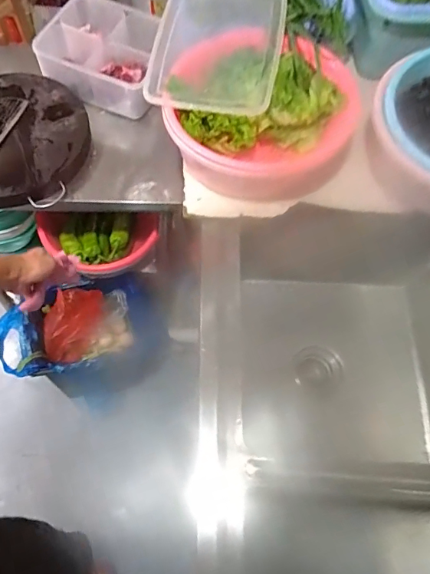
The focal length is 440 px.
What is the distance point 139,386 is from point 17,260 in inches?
34.13

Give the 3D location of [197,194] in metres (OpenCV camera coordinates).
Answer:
(-0.050, -0.161, 0.838)

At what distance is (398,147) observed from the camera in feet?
2.731

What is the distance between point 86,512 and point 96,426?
0.271 metres

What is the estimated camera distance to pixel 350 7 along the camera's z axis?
0.938 metres

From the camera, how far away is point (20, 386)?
140.7 cm

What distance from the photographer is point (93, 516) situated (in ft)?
4.131

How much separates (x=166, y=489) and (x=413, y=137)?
1104 millimetres

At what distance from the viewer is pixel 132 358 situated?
1394 millimetres

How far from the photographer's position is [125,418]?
138.1 cm

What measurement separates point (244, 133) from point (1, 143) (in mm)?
508

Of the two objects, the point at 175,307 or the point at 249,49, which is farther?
the point at 175,307

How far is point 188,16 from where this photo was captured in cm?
88.7

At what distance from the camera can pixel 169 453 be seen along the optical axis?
134.5cm

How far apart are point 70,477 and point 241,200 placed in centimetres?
104.7

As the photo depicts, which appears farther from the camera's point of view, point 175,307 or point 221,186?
point 175,307

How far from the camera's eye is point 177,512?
126.0 centimetres

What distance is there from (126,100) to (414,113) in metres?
0.562

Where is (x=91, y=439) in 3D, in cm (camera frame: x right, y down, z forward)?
(-43.0, 52.2, 135.7)

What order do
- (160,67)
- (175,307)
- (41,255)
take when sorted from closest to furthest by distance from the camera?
1. (41,255)
2. (160,67)
3. (175,307)

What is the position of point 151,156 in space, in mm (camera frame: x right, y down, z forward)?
(-154, -267, 948)

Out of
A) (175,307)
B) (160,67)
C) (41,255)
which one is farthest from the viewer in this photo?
(175,307)
